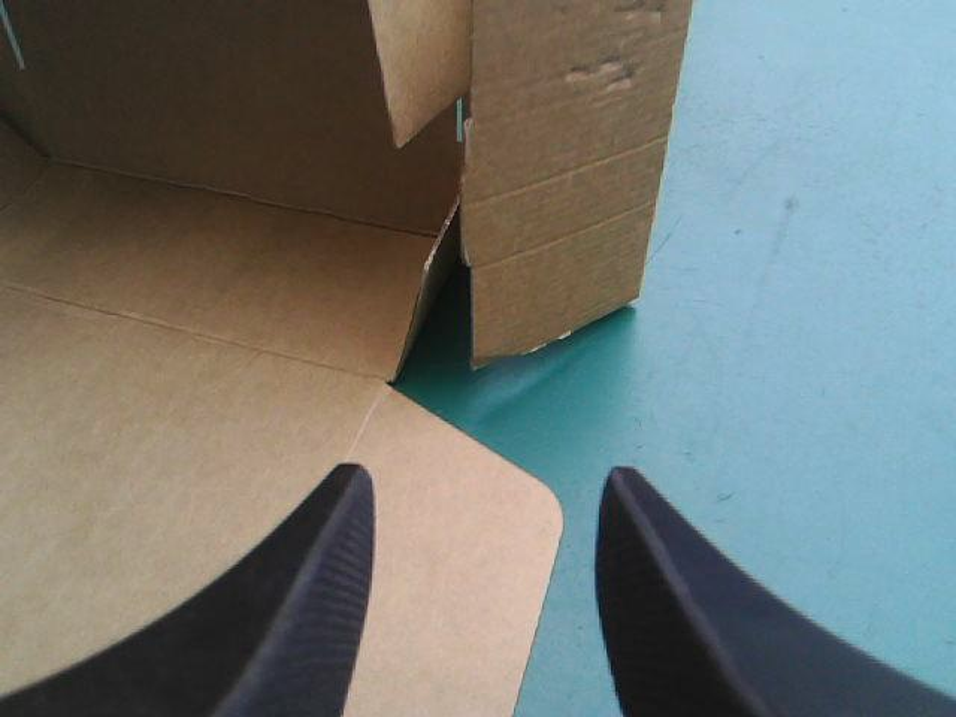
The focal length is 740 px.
- the box at (x=236, y=178) L/R: left
- axial distance tip to the box at (x=236, y=178) (cm): 30.8
